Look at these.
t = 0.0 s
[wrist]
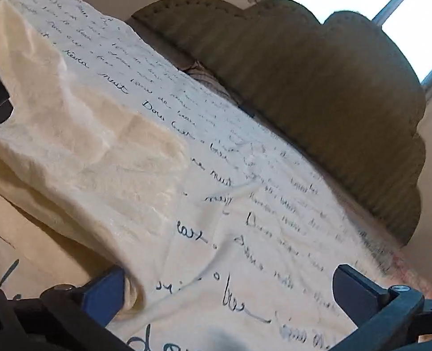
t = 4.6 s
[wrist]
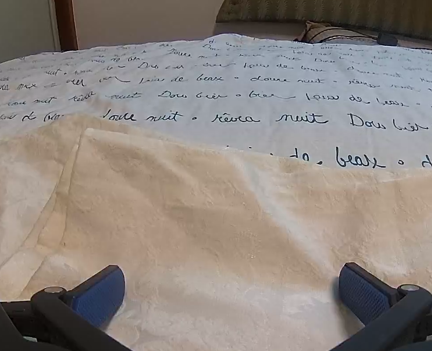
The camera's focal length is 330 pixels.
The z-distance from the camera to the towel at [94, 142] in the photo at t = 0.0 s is 9in.
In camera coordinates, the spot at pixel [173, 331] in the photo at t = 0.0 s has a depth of 6in.
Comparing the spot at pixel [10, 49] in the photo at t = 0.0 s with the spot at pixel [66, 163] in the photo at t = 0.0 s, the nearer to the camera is the spot at pixel [66, 163] in the photo at t = 0.0 s.
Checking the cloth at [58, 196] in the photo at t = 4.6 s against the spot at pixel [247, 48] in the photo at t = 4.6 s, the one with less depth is the cloth at [58, 196] in the photo at t = 4.6 s.
